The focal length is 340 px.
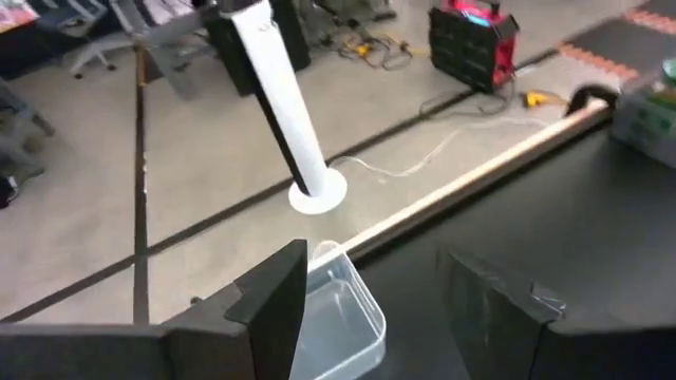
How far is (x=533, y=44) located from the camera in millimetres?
2199

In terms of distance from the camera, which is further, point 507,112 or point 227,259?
point 507,112

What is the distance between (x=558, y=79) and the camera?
192.4 centimetres

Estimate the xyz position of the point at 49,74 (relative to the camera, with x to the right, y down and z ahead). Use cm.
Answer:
(-338.7, -137.9, 393.1)

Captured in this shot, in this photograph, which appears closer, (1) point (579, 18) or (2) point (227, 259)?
(2) point (227, 259)

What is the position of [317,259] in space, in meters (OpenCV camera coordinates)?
(-0.029, 0.082, 0.427)

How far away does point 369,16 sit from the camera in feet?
9.871

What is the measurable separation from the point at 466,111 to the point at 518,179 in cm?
153.0

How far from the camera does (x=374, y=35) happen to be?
9.122 ft

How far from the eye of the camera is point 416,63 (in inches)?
92.95

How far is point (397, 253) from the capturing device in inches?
18.93

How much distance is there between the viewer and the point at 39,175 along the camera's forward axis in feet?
8.301

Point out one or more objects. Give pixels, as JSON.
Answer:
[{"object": "clear empty container", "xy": [340, 309]}]

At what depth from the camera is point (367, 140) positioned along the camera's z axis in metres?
1.944

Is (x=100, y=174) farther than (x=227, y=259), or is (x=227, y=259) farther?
(x=100, y=174)

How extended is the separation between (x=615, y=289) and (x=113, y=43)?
4411 millimetres

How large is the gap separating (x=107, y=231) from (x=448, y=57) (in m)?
2.275

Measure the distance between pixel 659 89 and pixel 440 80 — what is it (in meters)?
1.823
